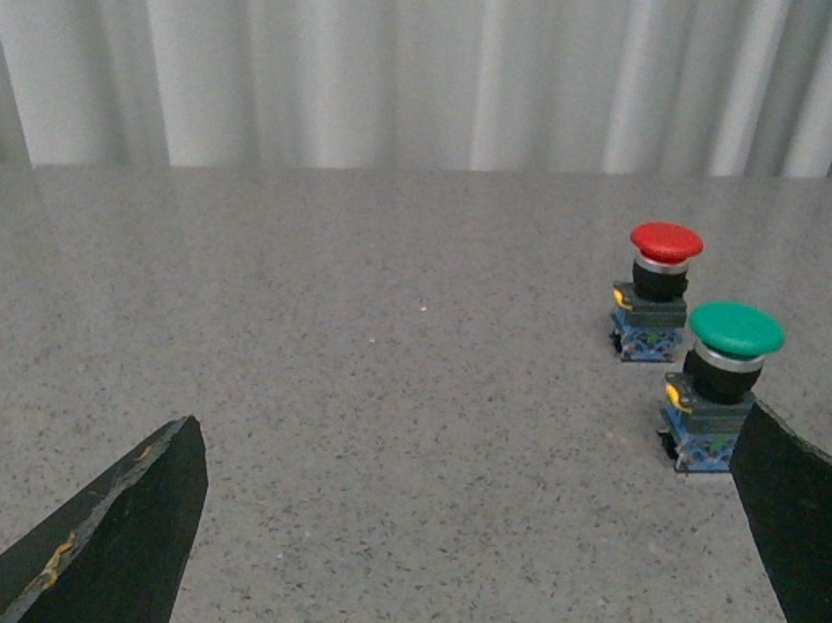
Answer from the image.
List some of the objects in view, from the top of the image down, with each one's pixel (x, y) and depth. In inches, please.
- red push button: [665, 243]; 13.7 in
- green push button: [733, 329]; 10.7 in

